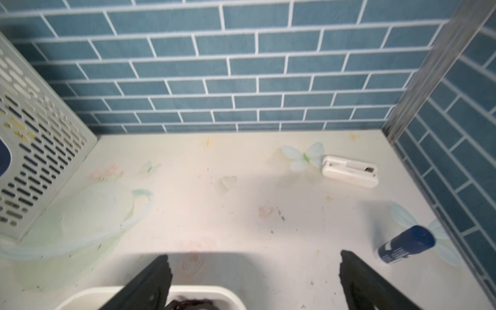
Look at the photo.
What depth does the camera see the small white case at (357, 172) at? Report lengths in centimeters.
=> around 34.5 cm
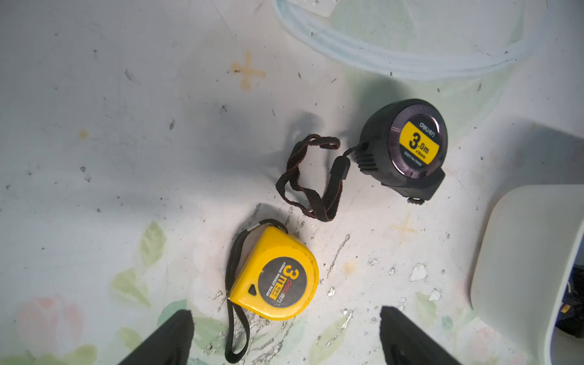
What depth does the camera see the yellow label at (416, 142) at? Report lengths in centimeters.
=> around 14.1 cm
